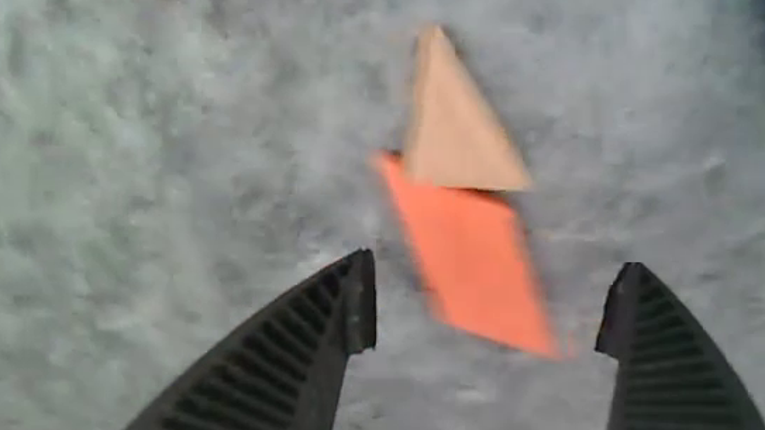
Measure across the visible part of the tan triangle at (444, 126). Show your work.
Physical span ≈ 2.3 cm
Endpoints: (403, 152), (488, 101)
Span in the image = √((488 - 403)² + (152 - 101)²) = 99 px
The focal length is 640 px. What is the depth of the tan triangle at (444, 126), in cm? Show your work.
Depth = focal length × physical span / span in the image = 640 × 2.3 / 99 = 14.9 cm
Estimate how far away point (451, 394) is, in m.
0.193
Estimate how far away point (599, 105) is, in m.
0.159
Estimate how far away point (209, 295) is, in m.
0.169
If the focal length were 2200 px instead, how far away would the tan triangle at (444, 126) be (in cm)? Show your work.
Depth = focal length × physical span / span in the image = 2200 × 2.3 / 99 = 51.1 cm
